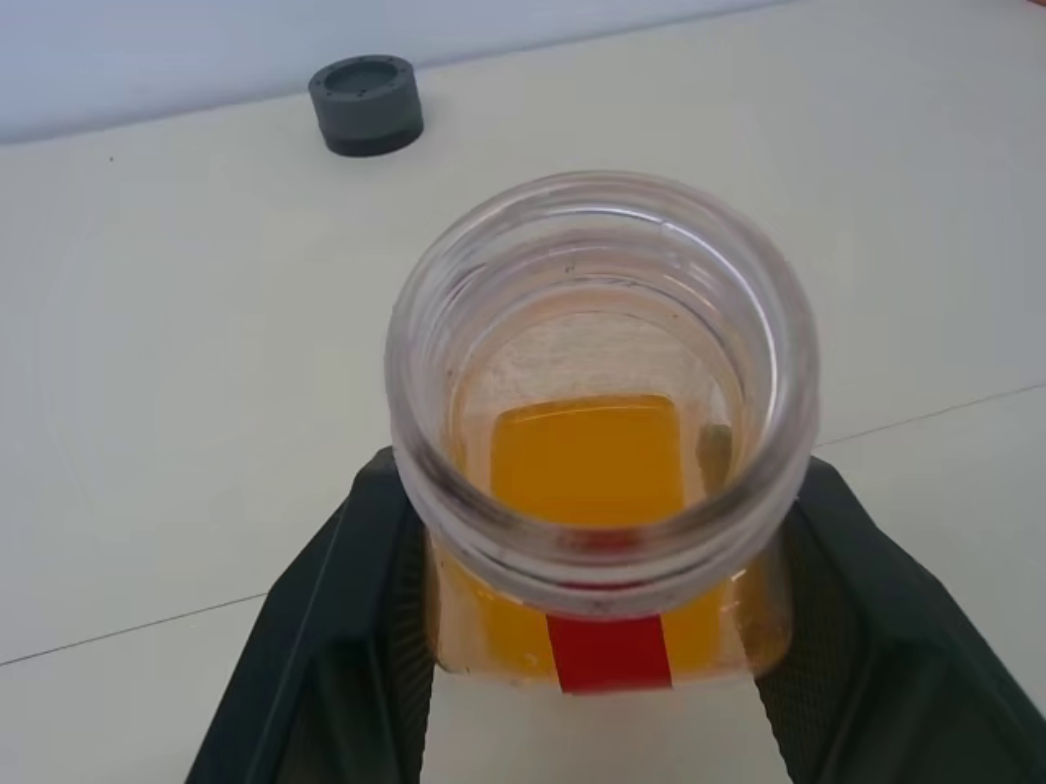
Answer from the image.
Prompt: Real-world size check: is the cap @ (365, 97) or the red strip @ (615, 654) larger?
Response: the cap

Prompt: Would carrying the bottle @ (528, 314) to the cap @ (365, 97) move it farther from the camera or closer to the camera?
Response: farther

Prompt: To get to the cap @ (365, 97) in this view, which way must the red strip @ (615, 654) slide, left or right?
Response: left

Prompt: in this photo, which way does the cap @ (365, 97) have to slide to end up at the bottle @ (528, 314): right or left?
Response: right

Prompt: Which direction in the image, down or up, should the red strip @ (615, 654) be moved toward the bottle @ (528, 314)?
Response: up

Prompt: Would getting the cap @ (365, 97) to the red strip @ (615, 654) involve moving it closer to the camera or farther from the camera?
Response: closer

